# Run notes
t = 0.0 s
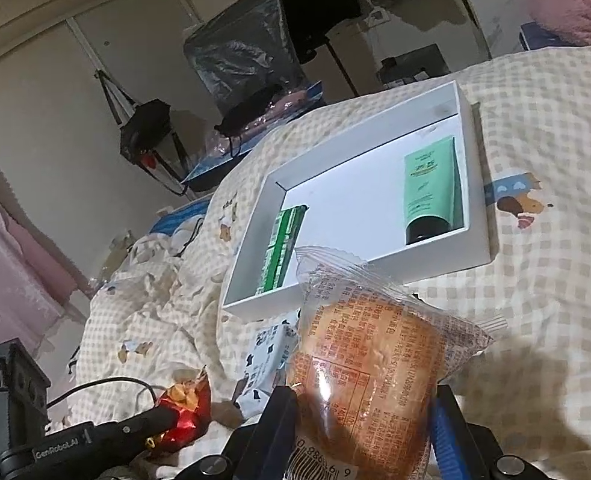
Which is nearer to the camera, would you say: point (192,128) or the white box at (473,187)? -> white box at (473,187)
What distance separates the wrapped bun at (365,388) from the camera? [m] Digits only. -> 0.104
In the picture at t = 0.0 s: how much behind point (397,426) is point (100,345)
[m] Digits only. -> 0.493
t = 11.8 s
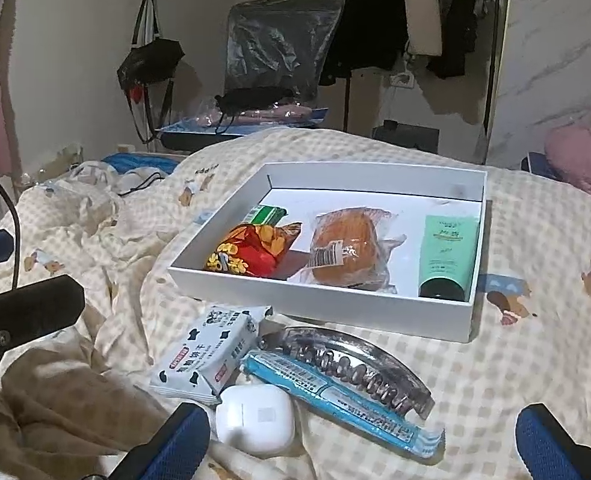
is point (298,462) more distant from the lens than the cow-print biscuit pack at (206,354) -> No
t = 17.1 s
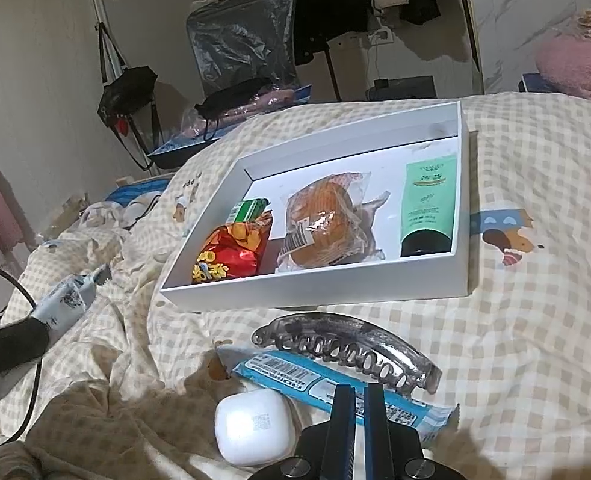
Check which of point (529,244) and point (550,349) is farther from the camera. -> point (529,244)
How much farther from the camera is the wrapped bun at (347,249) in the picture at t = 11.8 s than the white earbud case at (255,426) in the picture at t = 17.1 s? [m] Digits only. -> 0.085
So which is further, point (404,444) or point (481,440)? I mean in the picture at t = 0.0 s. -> point (404,444)
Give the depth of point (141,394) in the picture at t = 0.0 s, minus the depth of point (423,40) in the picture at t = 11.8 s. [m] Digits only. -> -0.888
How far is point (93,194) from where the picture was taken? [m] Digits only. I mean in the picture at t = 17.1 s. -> 1.569
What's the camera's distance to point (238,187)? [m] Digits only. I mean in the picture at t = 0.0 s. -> 0.613
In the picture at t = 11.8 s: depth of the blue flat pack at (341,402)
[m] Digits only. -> 0.197
